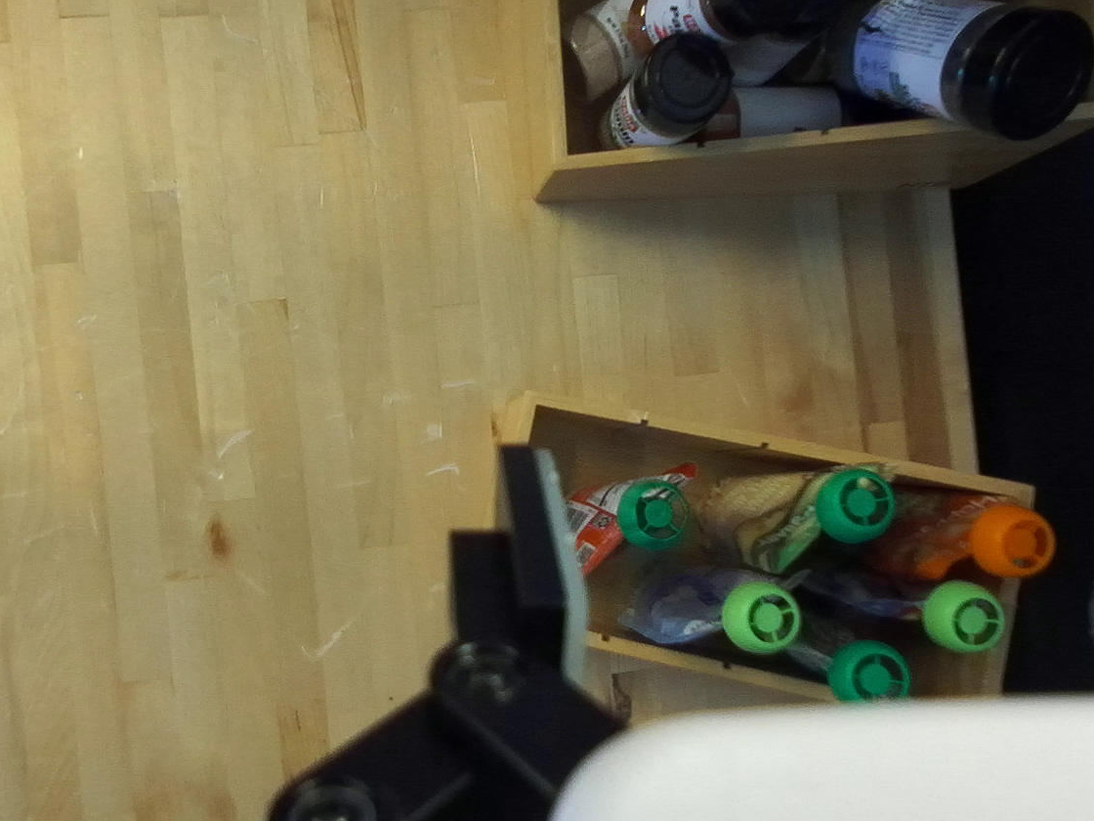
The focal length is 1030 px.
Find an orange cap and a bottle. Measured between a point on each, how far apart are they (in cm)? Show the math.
Orange cap: at (1012, 537), depth ≈ 45.0 cm
Bottle: at (980, 64), depth ≈ 45.4 cm
Offset across the image ≈ 21.0 cm
Depth offset = 45.4 - 45.0 = 0.4 cm
Total distance = √(offset across the image² + depth offset²) = √(21.0² + 0.4²) = 21.0 cm
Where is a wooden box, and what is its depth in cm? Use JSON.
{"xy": [614, 445], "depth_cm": 60.4}
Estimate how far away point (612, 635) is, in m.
0.58
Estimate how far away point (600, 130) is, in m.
0.59
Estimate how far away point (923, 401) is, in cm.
62.7
